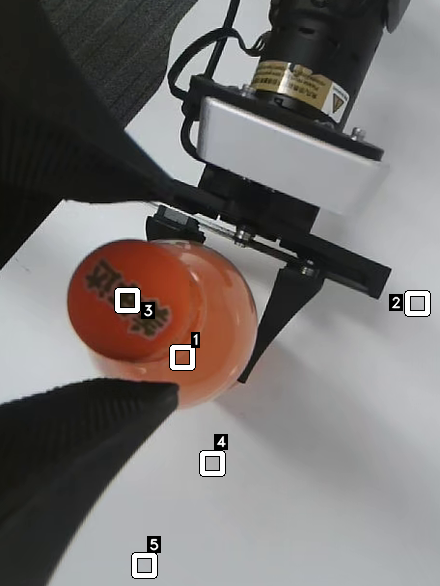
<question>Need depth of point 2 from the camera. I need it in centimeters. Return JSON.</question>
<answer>{"value_cm": 33.9}</answer>
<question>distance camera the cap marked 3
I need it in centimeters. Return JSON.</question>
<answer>{"value_cm": 10.8}</answer>
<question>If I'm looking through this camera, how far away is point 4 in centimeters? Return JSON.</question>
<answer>{"value_cm": 32.6}</answer>
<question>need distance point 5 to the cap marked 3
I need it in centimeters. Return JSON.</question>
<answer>{"value_cm": 27.5}</answer>
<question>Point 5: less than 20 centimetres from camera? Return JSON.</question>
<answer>{"value": false}</answer>
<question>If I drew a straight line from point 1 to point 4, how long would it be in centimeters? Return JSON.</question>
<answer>{"value_cm": 21.9}</answer>
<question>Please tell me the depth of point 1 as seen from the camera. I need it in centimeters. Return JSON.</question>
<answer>{"value_cm": 13.1}</answer>
